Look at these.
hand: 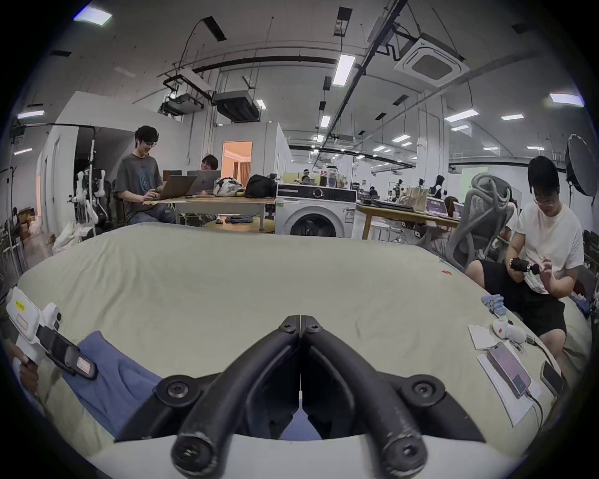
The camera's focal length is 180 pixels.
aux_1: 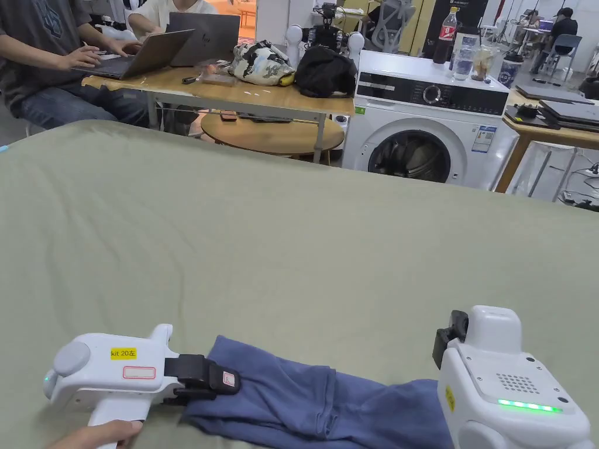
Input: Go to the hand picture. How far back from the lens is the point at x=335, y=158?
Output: Roughly 742 cm
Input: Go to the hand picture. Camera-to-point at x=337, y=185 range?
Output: Roughly 133 cm
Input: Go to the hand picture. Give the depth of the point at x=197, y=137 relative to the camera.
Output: Roughly 461 cm
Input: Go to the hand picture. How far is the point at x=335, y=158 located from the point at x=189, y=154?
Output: Roughly 600 cm
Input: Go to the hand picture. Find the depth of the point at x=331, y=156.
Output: Roughly 741 cm
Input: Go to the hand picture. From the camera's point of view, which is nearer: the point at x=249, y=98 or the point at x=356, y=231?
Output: The point at x=356, y=231
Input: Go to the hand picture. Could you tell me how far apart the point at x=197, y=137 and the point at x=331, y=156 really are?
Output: Roughly 558 cm
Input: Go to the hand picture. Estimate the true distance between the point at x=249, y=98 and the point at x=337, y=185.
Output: Roughly 491 cm
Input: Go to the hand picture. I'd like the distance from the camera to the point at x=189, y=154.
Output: Roughly 472 cm
